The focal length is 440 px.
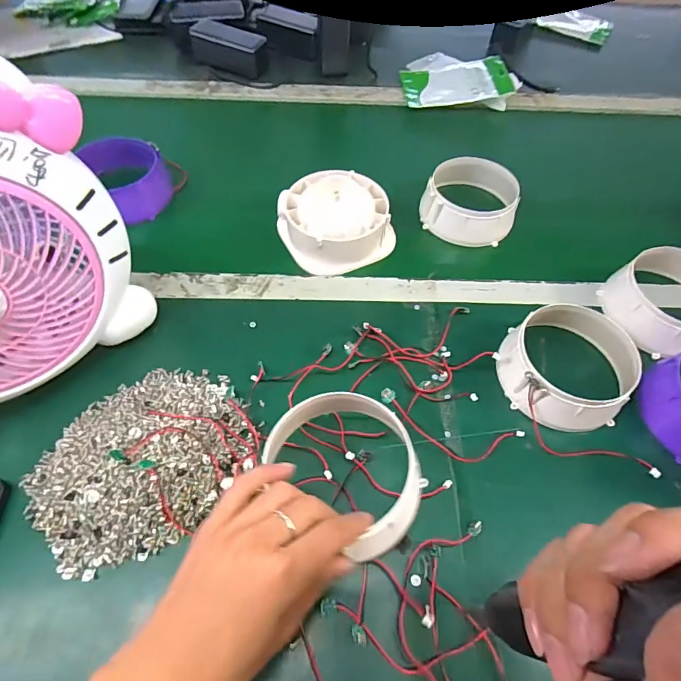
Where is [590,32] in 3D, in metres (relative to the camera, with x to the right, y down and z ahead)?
(0.500, -0.615, 0.880)

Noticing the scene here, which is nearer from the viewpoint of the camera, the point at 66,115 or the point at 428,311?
the point at 66,115

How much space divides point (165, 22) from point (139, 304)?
64.2cm

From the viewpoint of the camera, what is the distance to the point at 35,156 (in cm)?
32.2

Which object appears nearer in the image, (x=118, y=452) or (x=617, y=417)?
(x=118, y=452)

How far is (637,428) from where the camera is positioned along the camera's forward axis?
0.441 m

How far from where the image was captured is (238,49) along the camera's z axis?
732 millimetres

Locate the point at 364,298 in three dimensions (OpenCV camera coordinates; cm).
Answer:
(2.8, -5.0, 52.0)

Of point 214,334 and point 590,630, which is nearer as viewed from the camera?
point 590,630

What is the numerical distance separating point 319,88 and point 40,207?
57.4 centimetres

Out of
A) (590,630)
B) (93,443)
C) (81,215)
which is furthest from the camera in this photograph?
(93,443)

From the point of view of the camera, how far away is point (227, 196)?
932 millimetres

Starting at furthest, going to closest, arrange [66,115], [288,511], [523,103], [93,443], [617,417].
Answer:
[523,103]
[617,417]
[93,443]
[66,115]
[288,511]

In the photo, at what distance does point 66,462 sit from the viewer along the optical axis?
15.28 inches

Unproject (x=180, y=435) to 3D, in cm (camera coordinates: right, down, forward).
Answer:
(-14.4, 8.6, 39.8)

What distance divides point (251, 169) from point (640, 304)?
2.410 ft

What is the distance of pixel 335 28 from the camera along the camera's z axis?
0.718 meters

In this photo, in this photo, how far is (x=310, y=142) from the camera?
2.910 feet

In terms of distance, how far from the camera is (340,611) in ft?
1.120

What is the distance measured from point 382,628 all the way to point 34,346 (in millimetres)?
375

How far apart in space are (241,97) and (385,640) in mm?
779

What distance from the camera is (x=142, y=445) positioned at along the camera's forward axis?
38.6cm

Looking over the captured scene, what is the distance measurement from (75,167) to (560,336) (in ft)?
1.643
